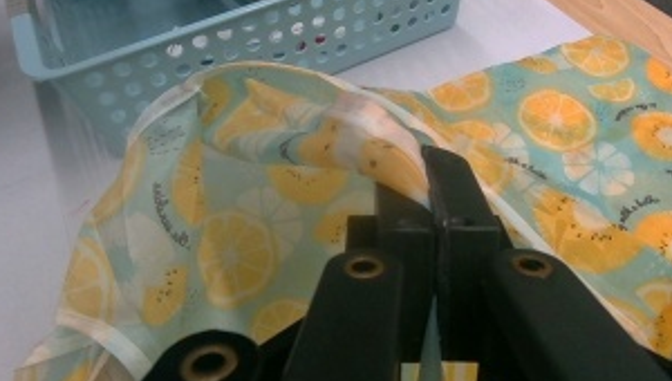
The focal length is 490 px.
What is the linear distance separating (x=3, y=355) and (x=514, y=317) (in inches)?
11.12

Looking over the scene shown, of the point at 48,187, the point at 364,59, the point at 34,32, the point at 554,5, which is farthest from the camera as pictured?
the point at 554,5

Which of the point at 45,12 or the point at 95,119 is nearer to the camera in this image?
the point at 95,119

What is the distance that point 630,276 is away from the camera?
0.24 metres

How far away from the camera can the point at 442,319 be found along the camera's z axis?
0.08 meters

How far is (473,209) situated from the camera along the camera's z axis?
0.273ft

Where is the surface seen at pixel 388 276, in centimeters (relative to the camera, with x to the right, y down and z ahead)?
(0.8, 1.2, 7.0)

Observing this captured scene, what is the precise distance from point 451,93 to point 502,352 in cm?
27.7

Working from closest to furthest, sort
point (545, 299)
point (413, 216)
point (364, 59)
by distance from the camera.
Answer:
point (545, 299)
point (413, 216)
point (364, 59)

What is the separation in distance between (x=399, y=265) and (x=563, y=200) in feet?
0.78

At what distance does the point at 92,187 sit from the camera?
1.039 ft

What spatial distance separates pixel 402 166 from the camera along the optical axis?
10.0 centimetres

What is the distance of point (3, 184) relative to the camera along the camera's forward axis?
0.32 m

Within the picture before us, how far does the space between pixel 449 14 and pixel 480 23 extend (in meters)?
0.04

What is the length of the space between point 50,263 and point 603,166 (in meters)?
0.33

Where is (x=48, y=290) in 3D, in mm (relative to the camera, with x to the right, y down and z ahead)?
(-156, 54, 279)

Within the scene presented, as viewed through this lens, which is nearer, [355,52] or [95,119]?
[95,119]

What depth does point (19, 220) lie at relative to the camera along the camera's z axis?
0.31m

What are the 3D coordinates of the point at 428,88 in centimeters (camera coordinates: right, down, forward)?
(6.7, -7.3, 34.1)

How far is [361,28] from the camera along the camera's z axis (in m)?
0.33

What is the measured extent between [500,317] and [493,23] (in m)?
0.36

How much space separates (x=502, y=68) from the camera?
13.13 inches
